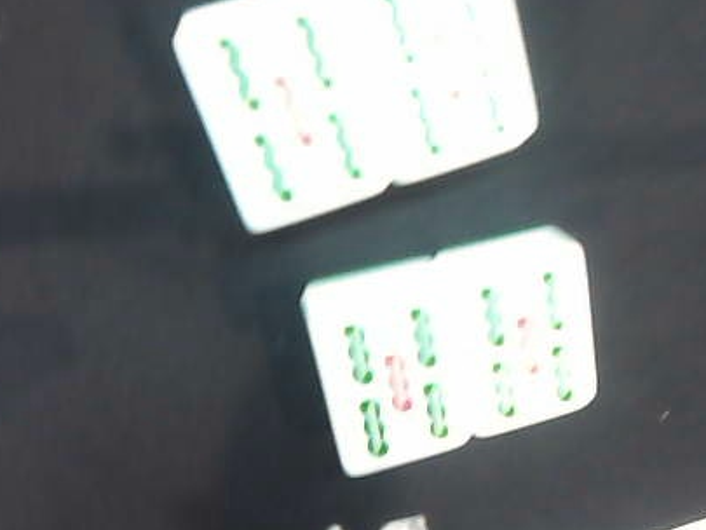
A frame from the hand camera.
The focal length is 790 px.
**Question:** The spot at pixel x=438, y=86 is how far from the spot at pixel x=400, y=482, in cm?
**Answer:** 11.2

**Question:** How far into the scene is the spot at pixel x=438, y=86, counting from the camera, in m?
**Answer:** 0.167

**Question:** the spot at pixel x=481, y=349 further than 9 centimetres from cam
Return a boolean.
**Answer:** true

